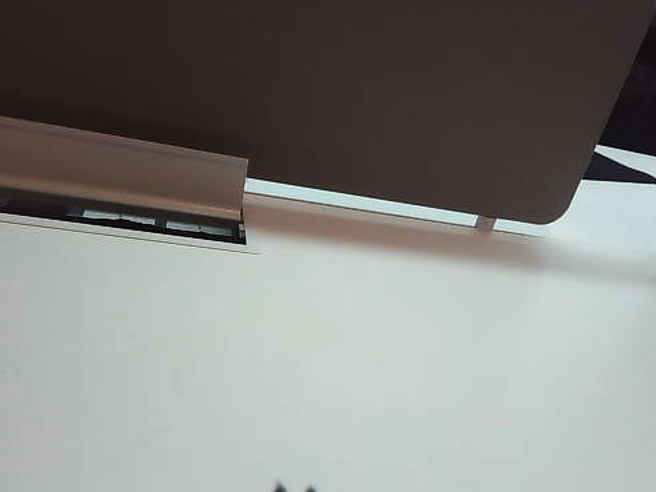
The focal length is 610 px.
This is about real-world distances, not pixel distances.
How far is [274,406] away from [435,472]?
4.22 inches

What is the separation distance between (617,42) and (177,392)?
608mm

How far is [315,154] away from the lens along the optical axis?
2.228 feet

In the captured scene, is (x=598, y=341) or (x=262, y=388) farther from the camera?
(x=598, y=341)

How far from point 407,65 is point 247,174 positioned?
208 millimetres

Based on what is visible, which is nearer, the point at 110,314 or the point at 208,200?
the point at 110,314

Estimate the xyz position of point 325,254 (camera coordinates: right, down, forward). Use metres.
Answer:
(-0.003, 0.008, 0.608)

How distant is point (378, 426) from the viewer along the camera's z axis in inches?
15.28

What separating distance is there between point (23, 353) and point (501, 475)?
30.4cm

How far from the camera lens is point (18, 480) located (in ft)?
0.971

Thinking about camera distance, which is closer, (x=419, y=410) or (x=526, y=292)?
(x=419, y=410)

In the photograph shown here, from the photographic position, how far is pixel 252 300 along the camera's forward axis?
49.5 cm

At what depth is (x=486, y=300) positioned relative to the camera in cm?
59.4

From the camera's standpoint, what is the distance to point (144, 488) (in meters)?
0.307

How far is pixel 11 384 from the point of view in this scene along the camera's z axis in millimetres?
353

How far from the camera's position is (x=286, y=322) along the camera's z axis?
477mm

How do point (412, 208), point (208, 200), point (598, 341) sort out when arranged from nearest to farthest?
point (598, 341)
point (208, 200)
point (412, 208)

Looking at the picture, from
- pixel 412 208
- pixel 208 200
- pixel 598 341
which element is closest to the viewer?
pixel 598 341

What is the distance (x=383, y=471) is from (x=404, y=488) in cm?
1.6

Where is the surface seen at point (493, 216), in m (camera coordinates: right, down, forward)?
(0.208, -0.037, 0.762)

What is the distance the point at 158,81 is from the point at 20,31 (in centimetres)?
12.3

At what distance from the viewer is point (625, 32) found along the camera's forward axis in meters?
0.680

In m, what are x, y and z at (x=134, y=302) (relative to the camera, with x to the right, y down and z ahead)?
(-0.142, 0.042, 0.456)
